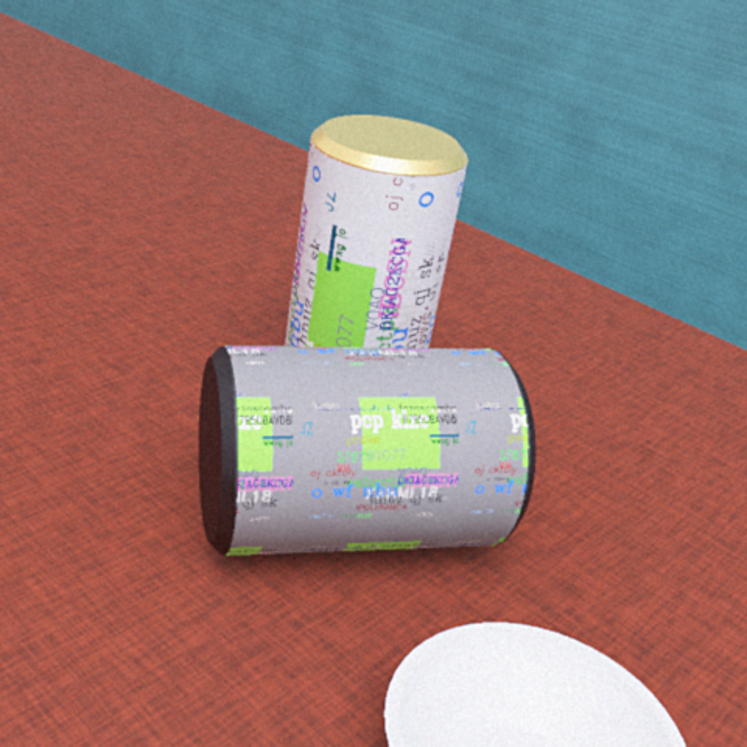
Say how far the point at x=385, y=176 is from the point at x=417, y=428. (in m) 0.111
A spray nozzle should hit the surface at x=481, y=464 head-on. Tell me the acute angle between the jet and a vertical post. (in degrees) 63
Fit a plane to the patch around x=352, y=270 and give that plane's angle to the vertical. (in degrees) 0
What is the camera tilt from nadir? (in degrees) 60
